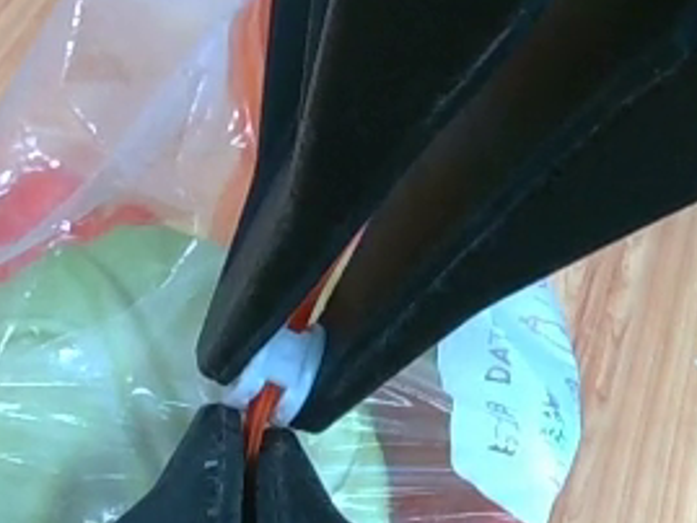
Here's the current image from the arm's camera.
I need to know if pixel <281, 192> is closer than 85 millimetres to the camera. no
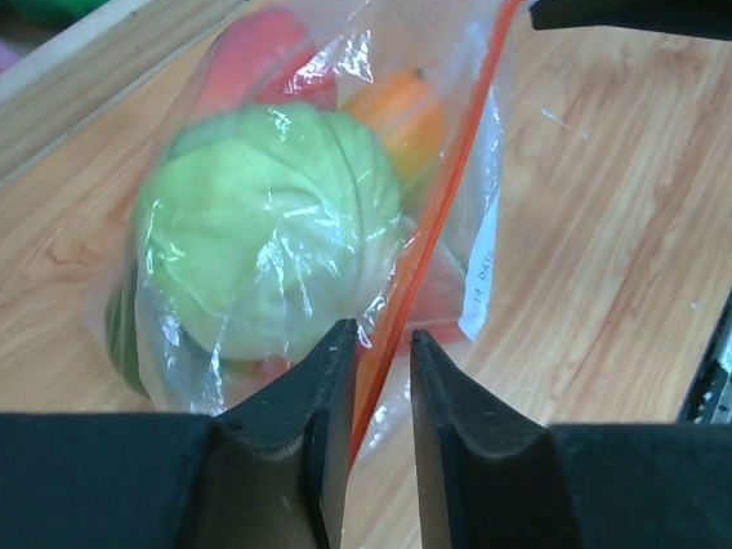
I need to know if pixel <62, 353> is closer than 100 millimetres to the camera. no
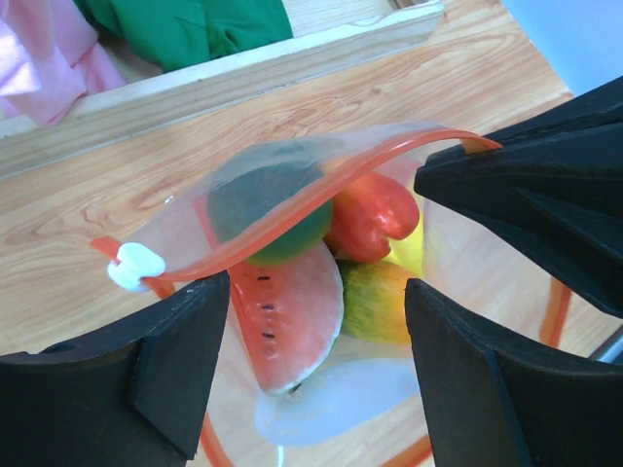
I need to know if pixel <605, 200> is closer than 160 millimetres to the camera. yes
